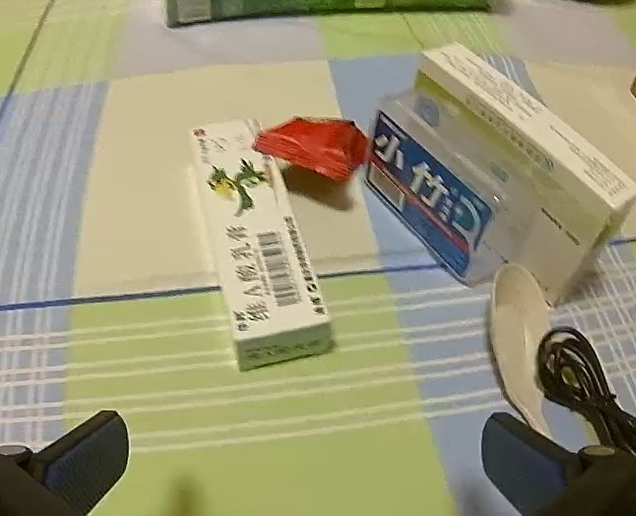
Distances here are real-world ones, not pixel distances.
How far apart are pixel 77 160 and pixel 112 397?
0.475 feet

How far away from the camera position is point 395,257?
0.886ft

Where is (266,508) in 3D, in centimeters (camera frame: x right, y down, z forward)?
(-1.9, 9.1, 19.4)

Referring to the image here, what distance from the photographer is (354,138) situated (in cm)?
29.0

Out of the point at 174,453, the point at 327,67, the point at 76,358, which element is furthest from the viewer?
the point at 327,67

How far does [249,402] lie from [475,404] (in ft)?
0.30

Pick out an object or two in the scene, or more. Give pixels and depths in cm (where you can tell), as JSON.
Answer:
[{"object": "long white box", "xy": [257, 242], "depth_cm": 23.8}, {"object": "white spoon", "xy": [520, 343], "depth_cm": 24.4}, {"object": "clear case", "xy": [434, 192]}, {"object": "checked bench", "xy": [8, 188], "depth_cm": 28.0}, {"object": "red packet", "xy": [314, 147], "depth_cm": 26.8}, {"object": "coiled black cable", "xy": [582, 378]}]

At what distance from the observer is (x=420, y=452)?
8.35 inches

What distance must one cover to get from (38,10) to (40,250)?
0.26 metres

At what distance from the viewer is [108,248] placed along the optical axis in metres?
0.26

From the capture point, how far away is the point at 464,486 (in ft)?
0.67

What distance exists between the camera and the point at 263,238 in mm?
239

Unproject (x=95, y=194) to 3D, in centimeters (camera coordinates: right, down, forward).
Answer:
(-11.6, -3.4, 28.2)

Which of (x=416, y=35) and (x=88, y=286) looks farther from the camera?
(x=416, y=35)

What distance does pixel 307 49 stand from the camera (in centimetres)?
37.2

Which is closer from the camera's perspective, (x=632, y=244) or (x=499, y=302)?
(x=499, y=302)

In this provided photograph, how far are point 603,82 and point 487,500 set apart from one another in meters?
0.33

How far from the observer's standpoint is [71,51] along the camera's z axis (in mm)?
360
